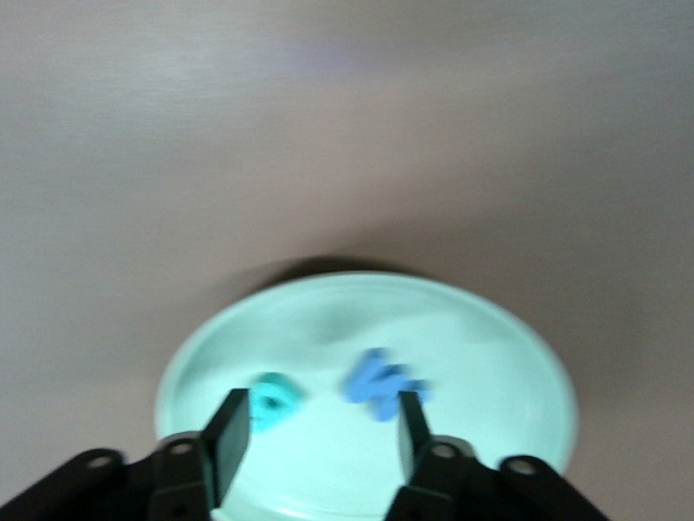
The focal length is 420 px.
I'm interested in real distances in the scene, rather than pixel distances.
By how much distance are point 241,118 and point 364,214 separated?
0.206 feet

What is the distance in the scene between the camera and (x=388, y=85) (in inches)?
6.20

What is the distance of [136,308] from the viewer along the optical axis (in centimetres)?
20.5

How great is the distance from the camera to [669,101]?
15.9 cm

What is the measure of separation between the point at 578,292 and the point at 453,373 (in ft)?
0.235

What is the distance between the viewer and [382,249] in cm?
18.8

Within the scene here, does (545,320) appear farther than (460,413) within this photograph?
No

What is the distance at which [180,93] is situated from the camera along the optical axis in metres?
0.160

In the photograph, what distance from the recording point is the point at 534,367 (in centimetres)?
18.5

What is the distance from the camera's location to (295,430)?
236 millimetres

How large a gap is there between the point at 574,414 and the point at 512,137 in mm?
162

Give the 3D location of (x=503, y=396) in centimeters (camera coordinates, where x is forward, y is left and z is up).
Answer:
(21.4, -7.8, -6.7)

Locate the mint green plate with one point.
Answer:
(488, 347)

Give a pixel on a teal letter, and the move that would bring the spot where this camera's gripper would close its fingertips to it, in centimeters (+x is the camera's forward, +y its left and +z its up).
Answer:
(273, 401), offset (5.3, 2.9, -0.8)

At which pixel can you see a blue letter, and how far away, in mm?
[378, 382], 210 mm

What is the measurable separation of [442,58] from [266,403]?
18.0 centimetres

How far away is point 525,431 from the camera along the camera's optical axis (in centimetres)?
21.3

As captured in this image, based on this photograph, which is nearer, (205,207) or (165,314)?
(205,207)

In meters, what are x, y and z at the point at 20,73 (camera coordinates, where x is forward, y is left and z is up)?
(0.157, 0.124, 0.072)

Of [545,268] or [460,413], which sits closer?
[545,268]
